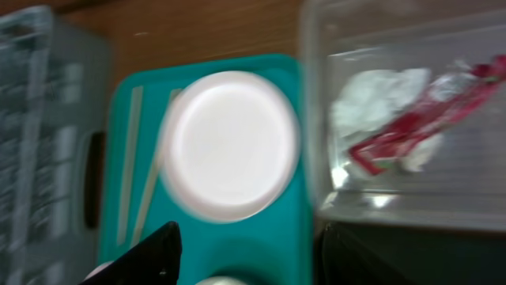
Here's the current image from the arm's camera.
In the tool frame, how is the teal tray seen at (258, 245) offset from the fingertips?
Right 0.4 inches / down 6.8 inches / forward 6.2 inches

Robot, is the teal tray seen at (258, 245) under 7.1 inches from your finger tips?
Nope

